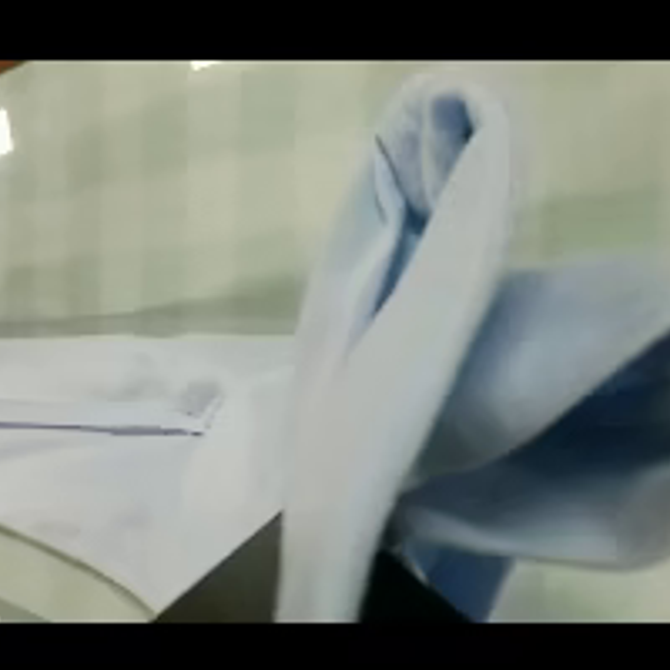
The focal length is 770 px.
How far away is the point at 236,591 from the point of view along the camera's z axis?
140 millimetres

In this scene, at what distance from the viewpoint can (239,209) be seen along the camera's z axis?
0.385m

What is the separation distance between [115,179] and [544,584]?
0.337m

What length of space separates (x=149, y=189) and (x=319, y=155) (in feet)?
0.434

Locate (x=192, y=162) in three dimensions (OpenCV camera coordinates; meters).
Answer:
(-0.076, -0.092, 0.414)

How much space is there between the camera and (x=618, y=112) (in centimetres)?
26.0

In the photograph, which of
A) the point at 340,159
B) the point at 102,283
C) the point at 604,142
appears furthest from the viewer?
the point at 102,283

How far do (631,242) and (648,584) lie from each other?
4.28 inches

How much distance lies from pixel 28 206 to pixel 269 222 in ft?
0.804

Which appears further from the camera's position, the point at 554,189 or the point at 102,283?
the point at 102,283

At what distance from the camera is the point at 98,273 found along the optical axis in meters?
0.466

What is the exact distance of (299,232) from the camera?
35.5 centimetres

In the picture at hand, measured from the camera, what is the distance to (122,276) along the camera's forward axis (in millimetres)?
449

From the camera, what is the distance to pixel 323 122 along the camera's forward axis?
13.84 inches

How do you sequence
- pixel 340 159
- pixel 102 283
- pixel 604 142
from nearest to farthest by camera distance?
pixel 604 142, pixel 340 159, pixel 102 283

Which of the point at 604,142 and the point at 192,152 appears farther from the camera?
the point at 192,152

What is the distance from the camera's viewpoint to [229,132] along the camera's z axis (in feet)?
1.299

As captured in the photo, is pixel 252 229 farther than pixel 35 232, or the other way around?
pixel 35 232

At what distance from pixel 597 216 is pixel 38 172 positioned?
397mm

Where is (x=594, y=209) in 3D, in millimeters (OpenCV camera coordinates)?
(86, -42, 264)

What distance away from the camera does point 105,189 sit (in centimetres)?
46.9

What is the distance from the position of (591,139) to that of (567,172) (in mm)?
12

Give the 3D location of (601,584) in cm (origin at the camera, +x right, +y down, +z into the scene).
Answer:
(8.7, 8.2, 25.1)
